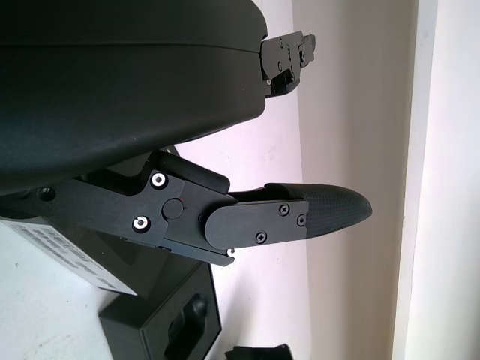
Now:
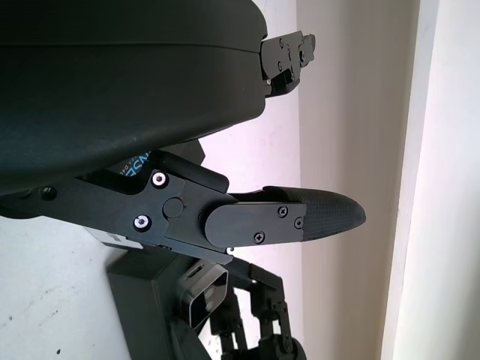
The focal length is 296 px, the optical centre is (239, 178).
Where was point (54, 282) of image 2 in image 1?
[48, 334]
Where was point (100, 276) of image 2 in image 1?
[94, 321]
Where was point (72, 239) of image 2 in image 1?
[65, 289]
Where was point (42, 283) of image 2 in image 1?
[35, 338]
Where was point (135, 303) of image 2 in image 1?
[130, 347]
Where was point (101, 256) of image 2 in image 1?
[96, 301]
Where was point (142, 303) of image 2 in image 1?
[136, 348]
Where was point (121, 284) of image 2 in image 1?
[116, 330]
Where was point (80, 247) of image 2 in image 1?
[74, 296]
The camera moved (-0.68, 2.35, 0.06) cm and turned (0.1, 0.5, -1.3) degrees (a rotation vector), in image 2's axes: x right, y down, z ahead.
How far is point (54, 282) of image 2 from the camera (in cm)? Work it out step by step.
In image 1: (48, 334)
Lens distortion: small
Corrected for the turn = (48, 334) rotated by (-0.1, -0.5, 1.3) degrees = (41, 331)
Disparity in y = 331 - 282 = 49 px
Pixels from centre = 331 - 178 = 153 px
Depth = (focal length × move down - pixels from centre × move ahead) / disparity = (296 × 2.35 - 153 × 0.06) / 49 = (695.6 - 9.18) / 49 = 686.42 / 49 = 14.0 cm
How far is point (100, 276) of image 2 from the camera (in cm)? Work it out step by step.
In image 1: (94, 321)
Lens distortion: small
Corrected for the turn = (94, 321) rotated by (-0.1, -0.5, 1.3) degrees = (87, 319)
Disparity in y = 319 - 276 = 43 px
Pixels from centre = 319 - 178 = 141 px
Depth = (focal length × move down - pixels from centre × move ahead) / disparity = (296 × 2.35 - 141 × 0.06) / 43 = (695.6 - 8.46) / 43 = 687.14 / 43 = 16.0 cm
